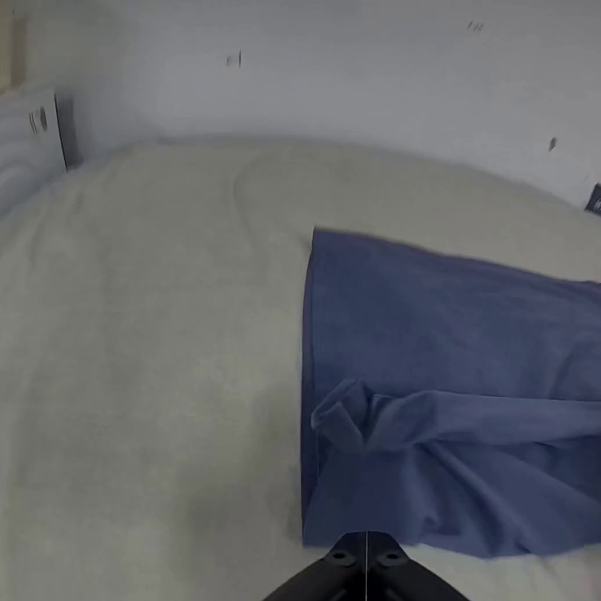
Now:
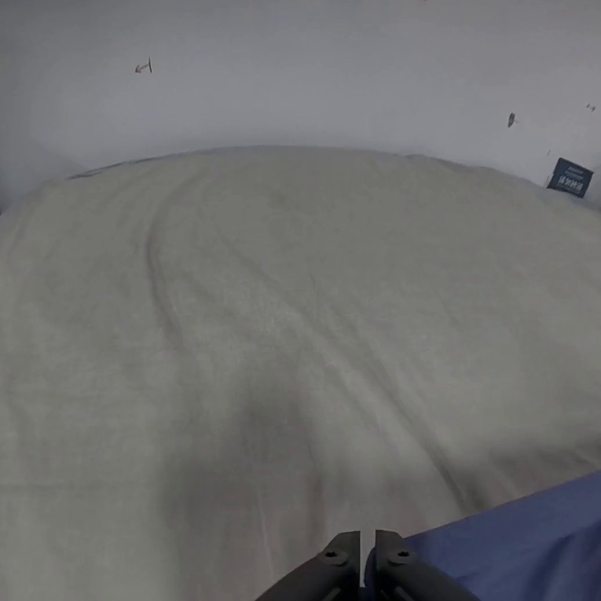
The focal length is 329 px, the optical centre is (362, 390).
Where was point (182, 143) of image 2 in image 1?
[251, 126]
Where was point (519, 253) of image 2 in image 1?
[536, 242]
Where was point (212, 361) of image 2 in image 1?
[255, 260]
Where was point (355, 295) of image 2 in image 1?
[380, 239]
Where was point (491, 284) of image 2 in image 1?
[504, 256]
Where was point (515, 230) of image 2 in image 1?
[538, 228]
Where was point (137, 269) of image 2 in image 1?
[204, 201]
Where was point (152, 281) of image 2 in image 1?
[216, 209]
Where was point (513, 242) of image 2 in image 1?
[534, 235]
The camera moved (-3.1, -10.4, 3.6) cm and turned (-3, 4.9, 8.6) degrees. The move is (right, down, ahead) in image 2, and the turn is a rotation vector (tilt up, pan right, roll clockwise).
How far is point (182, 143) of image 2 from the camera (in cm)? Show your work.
Same point in image 1: (251, 126)
Lens distortion: too large to triangulate
Depth by eye ≈ 60.7 cm
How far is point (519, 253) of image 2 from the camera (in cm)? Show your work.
Same point in image 1: (536, 242)
Lens distortion: too large to triangulate
Depth by eye ≈ 45.6 cm
